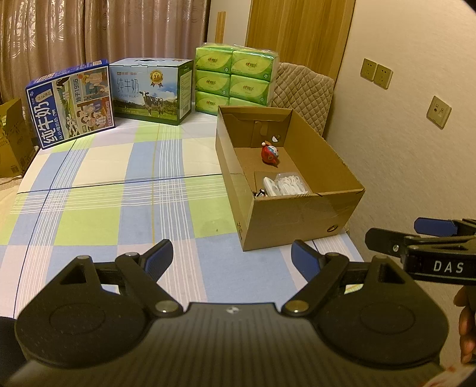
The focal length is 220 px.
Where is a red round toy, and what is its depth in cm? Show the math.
Pixel: (270, 154)
Edges: (269, 143), (269, 164)
Apparent span = 164 − 143 = 21 px
True span ≈ 5.6 cm
Depth = focal length × true span ÷ apparent span = 220 × 5.6 ÷ 21 = 58.7 cm
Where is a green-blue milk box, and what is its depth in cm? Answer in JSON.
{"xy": [150, 90], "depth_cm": 61.6}
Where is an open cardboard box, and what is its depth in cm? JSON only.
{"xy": [297, 217], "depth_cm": 34.2}
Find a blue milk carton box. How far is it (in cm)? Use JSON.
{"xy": [71, 104], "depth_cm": 50.4}
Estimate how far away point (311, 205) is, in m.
0.328
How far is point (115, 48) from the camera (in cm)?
115.6
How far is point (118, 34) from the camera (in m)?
1.109
